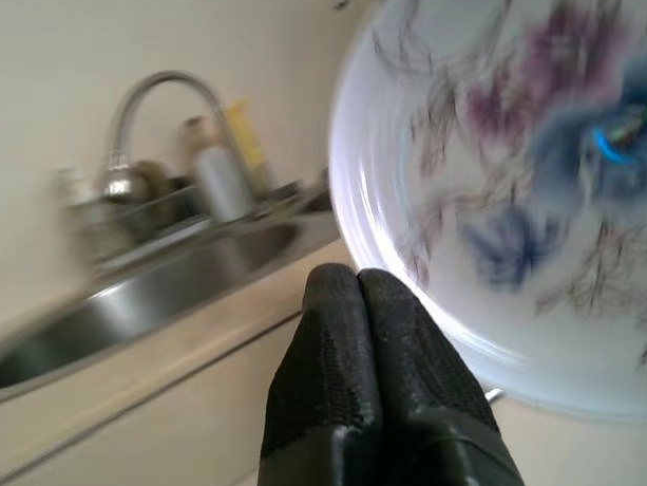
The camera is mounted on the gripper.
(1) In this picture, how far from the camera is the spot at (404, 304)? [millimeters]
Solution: 75 millimeters
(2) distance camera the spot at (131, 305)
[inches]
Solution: 24.2 inches
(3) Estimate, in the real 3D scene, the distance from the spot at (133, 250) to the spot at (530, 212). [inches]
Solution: 24.6 inches
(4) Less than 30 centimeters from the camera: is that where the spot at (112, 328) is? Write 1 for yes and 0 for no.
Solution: 0
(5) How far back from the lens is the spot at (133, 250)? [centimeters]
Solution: 66.3 centimeters
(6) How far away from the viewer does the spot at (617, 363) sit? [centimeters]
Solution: 14.1 centimeters
